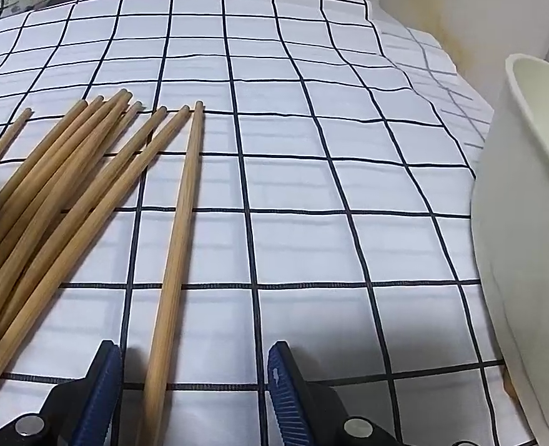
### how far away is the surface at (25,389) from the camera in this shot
0.101 m.

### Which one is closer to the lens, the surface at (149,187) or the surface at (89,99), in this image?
The surface at (149,187).

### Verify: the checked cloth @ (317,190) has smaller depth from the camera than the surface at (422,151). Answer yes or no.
Yes.

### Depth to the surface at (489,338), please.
0.148 m.

